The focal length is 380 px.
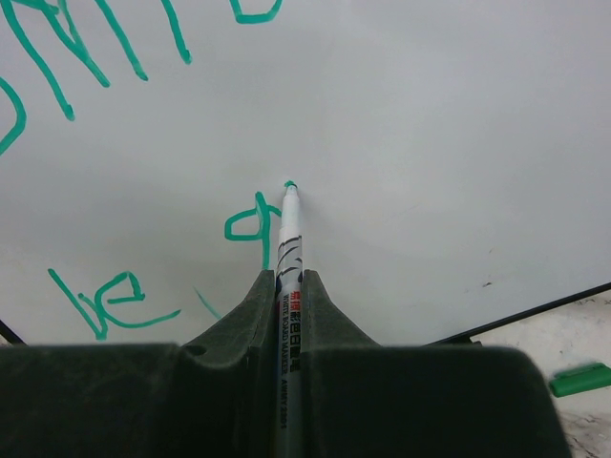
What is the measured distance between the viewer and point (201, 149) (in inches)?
6.55

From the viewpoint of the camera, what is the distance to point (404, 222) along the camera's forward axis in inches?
7.85

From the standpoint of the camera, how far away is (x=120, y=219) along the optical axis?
0.178m

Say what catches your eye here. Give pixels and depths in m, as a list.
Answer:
- whiteboard (430, 143): 0.179 m
- white marker (289, 239): 0.150 m

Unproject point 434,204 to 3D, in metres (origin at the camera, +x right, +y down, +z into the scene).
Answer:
(0.067, -0.014, 0.196)

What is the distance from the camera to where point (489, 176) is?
0.630 feet

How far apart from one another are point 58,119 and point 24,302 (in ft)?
0.341

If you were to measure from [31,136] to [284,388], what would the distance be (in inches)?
5.81

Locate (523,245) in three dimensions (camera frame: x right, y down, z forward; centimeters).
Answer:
(12.6, 0.8, 21.8)

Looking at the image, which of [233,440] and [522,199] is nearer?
[233,440]

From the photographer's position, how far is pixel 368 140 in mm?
174

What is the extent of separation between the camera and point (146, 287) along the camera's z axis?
19.9cm

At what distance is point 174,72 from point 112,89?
0.026m

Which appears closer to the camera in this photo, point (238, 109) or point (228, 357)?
point (228, 357)

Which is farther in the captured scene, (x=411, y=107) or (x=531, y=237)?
(x=531, y=237)

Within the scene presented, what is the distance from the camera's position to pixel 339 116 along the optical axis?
0.167 metres

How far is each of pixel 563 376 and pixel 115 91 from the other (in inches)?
12.41

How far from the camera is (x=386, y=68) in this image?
0.159 metres
